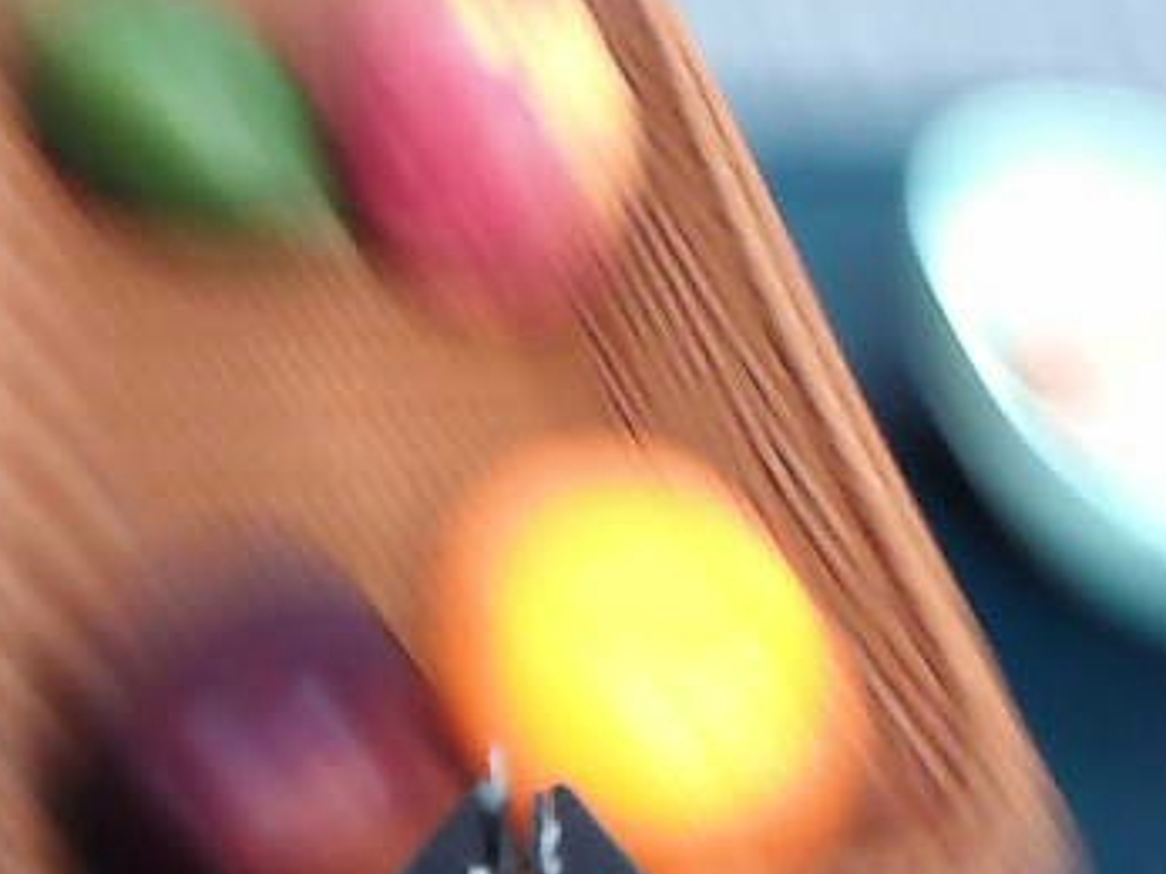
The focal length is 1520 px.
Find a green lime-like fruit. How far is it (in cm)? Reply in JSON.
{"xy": [166, 109], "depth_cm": 35.8}
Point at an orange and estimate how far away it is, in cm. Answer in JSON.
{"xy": [630, 640], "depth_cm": 27.5}
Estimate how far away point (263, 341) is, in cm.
38.3
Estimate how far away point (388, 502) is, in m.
0.361
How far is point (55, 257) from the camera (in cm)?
36.2
